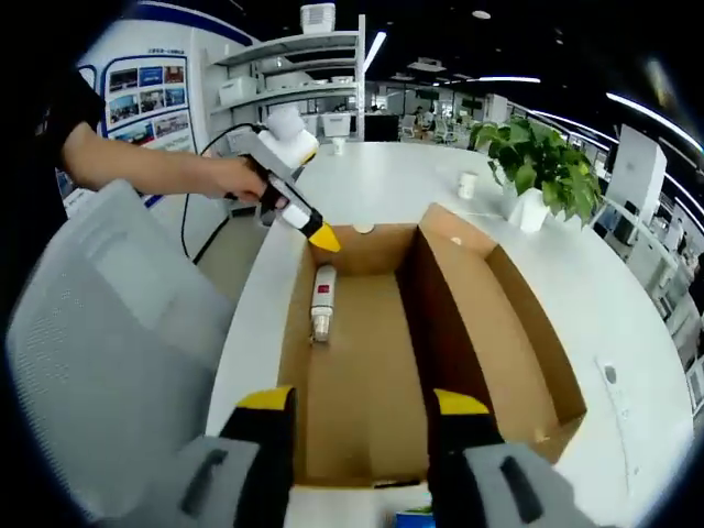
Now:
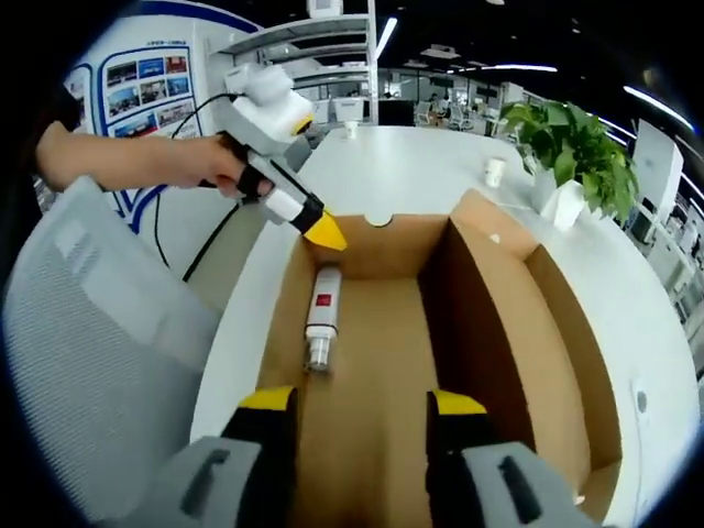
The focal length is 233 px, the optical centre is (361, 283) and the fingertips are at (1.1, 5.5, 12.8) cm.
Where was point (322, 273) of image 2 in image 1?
[321, 268]
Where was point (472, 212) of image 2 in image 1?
[435, 222]
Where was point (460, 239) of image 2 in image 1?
[426, 244]
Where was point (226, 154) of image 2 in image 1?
[253, 175]
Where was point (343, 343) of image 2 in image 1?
[338, 322]
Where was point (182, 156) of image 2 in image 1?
[213, 172]
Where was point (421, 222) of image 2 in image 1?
[397, 230]
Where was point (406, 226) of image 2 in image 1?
[385, 233]
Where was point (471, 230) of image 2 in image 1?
[435, 236]
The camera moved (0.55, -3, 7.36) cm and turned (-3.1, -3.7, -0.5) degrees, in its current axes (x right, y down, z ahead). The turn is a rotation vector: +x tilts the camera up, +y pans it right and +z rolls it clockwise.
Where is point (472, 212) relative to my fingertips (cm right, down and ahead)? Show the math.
Match in image 1: (435, 222)
Lens distortion: too large to triangulate
Estimated depth ≈ 22.8 cm
Right of the camera ≈ 12.2 cm
Down from the camera ≈ -7.8 cm
From the fingertips = (right, down, depth) - fingertips = (12.2, -7.8, 22.8) - (1.1, 5.5, 12.8) = (11.1, -13.3, 10.0) cm
If I closed now, would that point be between the fingertips? no
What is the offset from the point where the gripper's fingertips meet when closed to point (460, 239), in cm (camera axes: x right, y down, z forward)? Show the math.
Match in image 1: (426, 244)
Lens distortion: too large to triangulate
Estimated depth ≈ 20.4 cm
Right of the camera ≈ 9.3 cm
Down from the camera ≈ -4.2 cm
From the fingertips = (right, down, depth) - fingertips = (9.3, -4.2, 20.4) - (1.1, 5.5, 12.8) = (8.2, -9.7, 7.6) cm
If I closed now, would that point be between the fingertips? no
